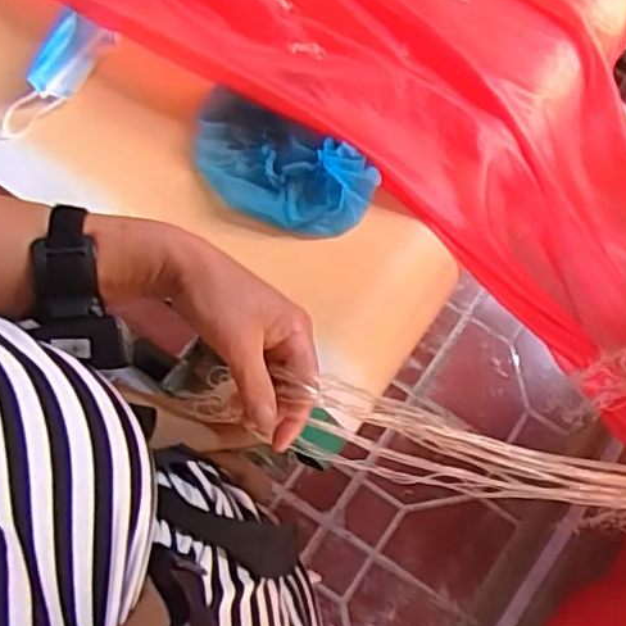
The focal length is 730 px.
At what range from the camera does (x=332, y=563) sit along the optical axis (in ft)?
4.213

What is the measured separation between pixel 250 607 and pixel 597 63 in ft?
2.390

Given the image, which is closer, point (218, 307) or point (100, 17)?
point (218, 307)

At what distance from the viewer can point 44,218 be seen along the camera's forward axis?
45.4cm

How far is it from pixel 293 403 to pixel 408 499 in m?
0.915

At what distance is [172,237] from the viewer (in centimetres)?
46.5

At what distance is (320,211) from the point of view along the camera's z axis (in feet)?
2.386

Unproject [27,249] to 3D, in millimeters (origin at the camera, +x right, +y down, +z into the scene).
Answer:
(-170, -37, 448)

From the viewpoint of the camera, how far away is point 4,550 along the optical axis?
0.809 feet

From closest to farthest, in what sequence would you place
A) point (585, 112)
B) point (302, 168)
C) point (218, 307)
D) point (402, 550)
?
point (218, 307)
point (302, 168)
point (585, 112)
point (402, 550)

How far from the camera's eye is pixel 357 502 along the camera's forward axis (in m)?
1.323

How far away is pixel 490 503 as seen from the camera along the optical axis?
50.75 inches

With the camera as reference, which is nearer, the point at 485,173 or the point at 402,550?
the point at 485,173

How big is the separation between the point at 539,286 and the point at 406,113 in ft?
0.825

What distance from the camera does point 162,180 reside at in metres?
0.767

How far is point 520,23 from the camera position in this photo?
32.73 inches

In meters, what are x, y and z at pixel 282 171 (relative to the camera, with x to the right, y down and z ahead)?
(-0.028, -0.140, 0.735)

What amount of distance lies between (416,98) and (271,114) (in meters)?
0.153

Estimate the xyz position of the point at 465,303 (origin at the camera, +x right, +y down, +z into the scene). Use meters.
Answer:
(0.302, -0.018, 1.421)

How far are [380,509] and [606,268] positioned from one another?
0.632m

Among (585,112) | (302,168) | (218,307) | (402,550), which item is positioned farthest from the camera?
(402,550)

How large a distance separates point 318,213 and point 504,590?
0.862m

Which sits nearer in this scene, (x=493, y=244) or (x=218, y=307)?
(x=218, y=307)
